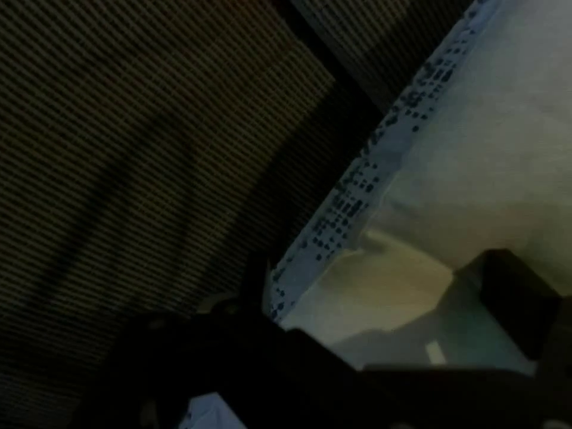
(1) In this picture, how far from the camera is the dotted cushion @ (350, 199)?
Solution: 12.5 inches.
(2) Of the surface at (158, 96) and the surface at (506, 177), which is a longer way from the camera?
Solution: The surface at (158, 96).
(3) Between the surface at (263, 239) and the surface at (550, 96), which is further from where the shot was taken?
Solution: The surface at (263, 239).
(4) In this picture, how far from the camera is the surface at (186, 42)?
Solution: 10.6 inches.
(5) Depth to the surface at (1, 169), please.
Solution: 10.4 inches.
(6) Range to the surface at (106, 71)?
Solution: 10.3 inches.
